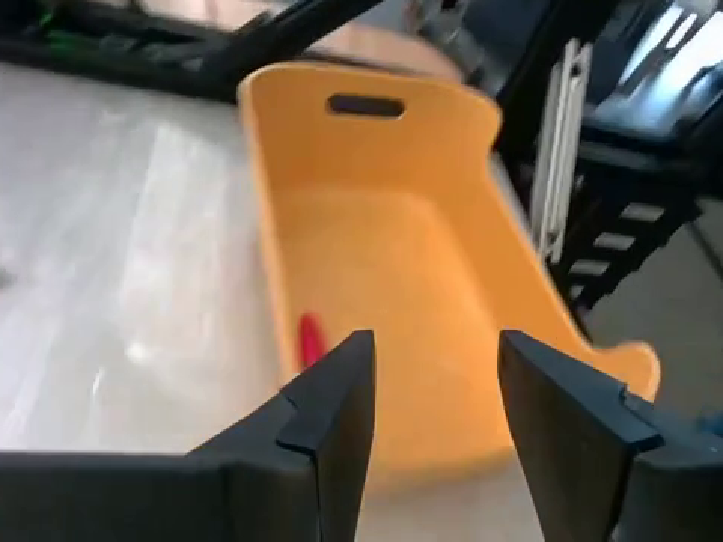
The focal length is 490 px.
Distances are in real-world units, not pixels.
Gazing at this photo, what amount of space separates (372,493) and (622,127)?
44.1cm

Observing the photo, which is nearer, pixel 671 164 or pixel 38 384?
pixel 38 384

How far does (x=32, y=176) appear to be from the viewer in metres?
0.265

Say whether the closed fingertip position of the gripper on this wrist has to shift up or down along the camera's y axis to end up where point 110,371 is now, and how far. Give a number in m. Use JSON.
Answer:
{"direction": "down", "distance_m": 0.022}

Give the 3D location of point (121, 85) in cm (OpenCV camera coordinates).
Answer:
(-15.8, -12.3, 33.2)

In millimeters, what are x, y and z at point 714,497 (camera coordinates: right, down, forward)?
(32, 21, 42)

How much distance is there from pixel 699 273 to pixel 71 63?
2.171m

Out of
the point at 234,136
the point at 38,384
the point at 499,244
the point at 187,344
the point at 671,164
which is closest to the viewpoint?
the point at 38,384

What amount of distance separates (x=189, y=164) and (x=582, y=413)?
0.924 feet

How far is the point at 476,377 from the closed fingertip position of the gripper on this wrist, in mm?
149

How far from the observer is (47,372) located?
0.202m

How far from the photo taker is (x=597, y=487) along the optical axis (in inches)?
2.50

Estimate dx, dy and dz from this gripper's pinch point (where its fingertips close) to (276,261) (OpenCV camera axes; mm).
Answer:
(-47, -24, 65)

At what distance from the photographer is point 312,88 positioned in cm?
26.4

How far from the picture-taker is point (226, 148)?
0.318 meters

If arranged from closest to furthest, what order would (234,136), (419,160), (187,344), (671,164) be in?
(187,344)
(419,160)
(234,136)
(671,164)

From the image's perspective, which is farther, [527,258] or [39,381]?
[527,258]

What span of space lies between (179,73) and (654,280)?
1.864 meters

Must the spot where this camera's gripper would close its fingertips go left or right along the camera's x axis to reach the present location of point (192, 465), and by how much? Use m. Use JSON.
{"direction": "left", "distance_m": 0.030}

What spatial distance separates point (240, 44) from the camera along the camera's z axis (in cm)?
33.4

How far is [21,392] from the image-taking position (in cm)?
19.5

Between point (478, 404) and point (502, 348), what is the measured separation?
14.0 centimetres

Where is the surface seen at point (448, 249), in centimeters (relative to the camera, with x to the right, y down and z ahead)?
(5.4, -1.3, 29.8)

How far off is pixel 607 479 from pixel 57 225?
26.6cm

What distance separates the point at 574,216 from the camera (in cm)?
46.5

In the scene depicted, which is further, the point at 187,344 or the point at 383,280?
the point at 383,280

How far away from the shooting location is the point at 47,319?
21.6cm
